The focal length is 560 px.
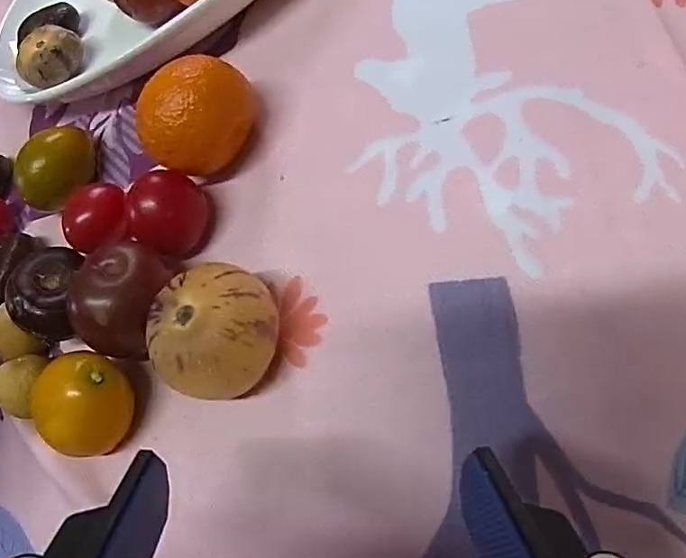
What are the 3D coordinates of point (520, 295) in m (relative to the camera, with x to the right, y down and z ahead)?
(0.051, 0.004, 0.154)

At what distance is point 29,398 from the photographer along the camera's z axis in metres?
0.19

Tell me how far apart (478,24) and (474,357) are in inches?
5.03

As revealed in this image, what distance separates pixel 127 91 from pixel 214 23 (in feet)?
0.21

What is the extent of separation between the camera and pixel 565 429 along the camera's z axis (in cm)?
13.7

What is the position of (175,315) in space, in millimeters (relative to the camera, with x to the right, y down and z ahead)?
(-50, 10, 159)

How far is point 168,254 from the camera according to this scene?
19.6 centimetres

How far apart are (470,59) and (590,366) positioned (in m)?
0.12

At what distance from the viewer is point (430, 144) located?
0.18 m

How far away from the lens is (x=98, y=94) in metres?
0.27

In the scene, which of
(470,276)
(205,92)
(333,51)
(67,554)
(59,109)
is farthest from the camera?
(59,109)

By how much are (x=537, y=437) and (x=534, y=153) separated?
0.287 ft

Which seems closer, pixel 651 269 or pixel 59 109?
pixel 651 269

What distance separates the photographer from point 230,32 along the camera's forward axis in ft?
0.82

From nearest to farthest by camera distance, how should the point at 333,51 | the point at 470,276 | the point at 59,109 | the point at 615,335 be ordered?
1. the point at 615,335
2. the point at 470,276
3. the point at 333,51
4. the point at 59,109

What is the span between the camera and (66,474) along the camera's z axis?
18.8cm

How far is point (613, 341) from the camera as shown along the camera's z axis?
5.50 inches

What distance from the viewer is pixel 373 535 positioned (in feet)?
0.48

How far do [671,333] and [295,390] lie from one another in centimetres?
11.3

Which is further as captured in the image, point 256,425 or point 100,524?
point 256,425

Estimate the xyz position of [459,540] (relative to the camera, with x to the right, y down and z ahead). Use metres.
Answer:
(0.032, 0.071, 0.137)

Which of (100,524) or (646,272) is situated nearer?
(100,524)

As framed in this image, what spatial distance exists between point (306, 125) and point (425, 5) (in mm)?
72
